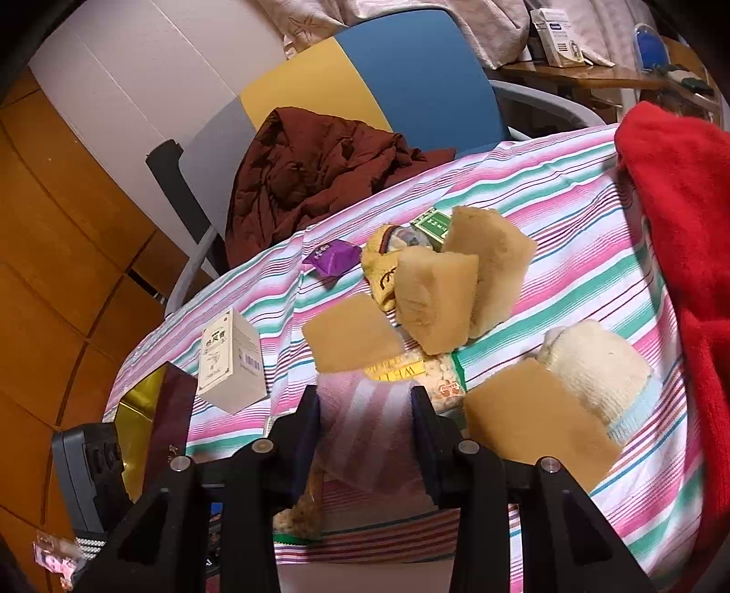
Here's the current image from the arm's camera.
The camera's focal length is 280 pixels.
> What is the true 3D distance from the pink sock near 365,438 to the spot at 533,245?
0.158 m.
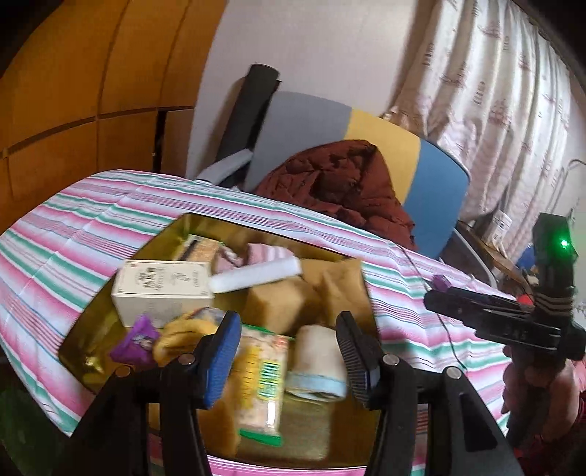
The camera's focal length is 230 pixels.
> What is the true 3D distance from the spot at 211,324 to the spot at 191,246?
0.163 m.
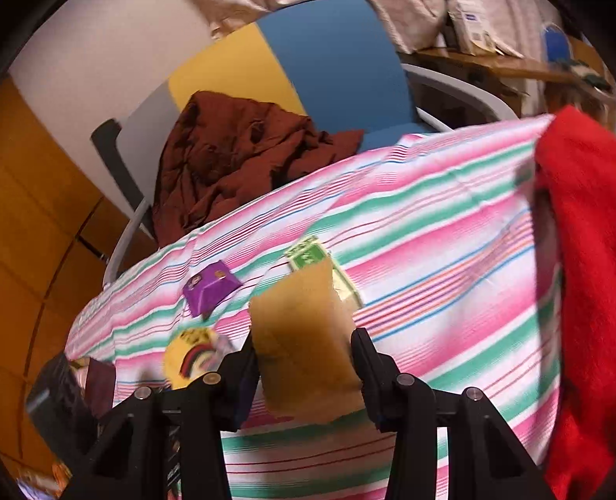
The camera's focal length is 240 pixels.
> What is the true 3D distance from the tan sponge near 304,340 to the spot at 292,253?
0.118 m.
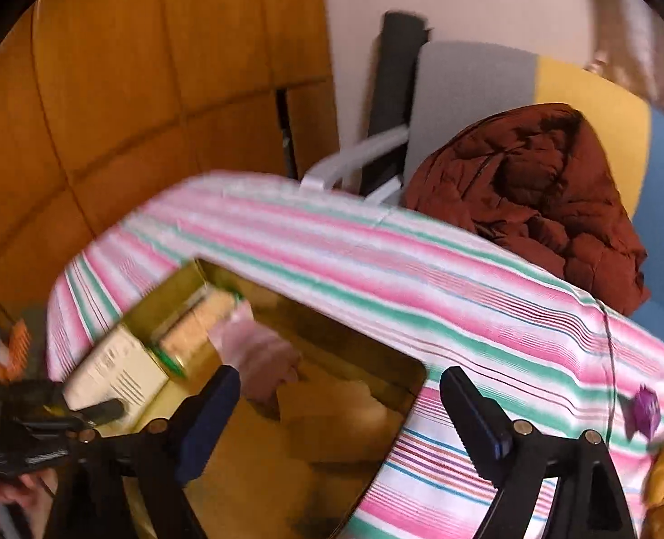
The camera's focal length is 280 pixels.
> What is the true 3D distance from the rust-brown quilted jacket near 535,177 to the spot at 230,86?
0.940 m.
